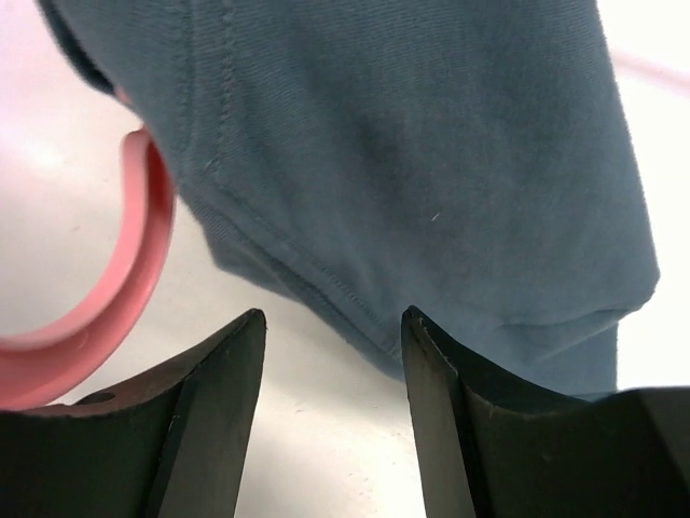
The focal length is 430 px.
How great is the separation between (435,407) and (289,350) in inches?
7.74

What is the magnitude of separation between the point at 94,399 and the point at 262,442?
0.21m

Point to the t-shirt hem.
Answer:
(341,299)

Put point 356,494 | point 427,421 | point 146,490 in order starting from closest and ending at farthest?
point 146,490 < point 427,421 < point 356,494

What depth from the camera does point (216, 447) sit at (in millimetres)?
95

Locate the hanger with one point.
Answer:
(118, 291)

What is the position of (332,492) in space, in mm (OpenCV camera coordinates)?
(-9, 139, 255)

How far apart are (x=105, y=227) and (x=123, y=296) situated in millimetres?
269

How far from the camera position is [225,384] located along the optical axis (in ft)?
0.34

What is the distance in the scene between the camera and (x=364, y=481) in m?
0.25

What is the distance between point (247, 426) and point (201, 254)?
0.21m

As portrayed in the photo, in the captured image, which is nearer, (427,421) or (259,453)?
(427,421)

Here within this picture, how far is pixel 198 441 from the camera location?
84 mm

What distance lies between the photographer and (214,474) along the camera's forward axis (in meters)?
0.09

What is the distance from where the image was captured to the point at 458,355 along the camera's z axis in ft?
0.32

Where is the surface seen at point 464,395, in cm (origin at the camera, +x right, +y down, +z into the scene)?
(2.1, 2.4, 7.7)

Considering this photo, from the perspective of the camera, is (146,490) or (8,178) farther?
(8,178)

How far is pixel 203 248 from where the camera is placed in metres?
0.32

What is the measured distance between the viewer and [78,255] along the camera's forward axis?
1.084 feet
